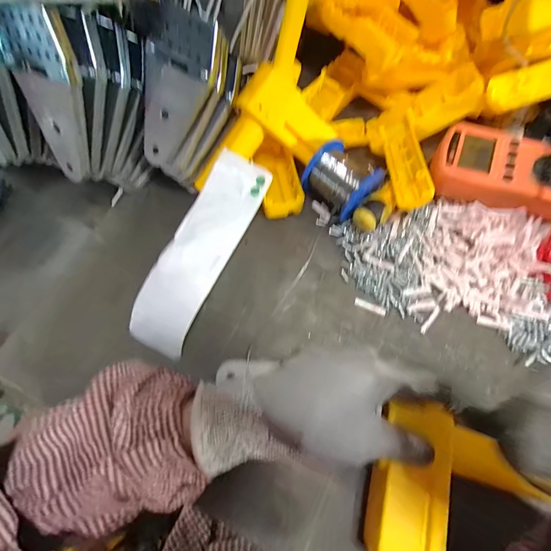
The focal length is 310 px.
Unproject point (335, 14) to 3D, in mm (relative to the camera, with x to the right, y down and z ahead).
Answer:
(66, -286, 337)

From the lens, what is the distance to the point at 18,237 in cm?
38.6

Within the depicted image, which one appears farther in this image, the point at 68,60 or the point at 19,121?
the point at 19,121

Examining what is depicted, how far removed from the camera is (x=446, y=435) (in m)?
0.234

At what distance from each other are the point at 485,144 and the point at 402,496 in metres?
0.313

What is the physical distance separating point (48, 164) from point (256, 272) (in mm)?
271

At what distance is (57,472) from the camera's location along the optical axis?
0.195 meters

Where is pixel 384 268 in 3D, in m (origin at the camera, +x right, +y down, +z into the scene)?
(0.113, -0.008, 0.328)

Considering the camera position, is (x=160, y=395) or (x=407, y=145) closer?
(x=160, y=395)

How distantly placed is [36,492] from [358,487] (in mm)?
234

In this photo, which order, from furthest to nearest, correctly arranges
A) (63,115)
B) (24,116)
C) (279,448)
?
(24,116) > (63,115) > (279,448)

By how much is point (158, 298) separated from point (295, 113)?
23.6 cm

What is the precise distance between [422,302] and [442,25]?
0.320 m

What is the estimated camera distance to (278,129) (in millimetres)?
326

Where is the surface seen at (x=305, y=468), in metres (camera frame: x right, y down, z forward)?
(0.026, 0.166, 0.273)

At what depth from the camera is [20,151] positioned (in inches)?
12.47

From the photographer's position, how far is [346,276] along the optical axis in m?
0.329

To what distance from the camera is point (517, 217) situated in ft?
0.980

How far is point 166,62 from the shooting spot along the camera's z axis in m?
0.284

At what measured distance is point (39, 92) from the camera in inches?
10.34

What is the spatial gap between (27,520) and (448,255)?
0.399 m

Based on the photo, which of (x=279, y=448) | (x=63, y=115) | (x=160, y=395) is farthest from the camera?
(x=63, y=115)

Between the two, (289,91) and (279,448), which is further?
(289,91)
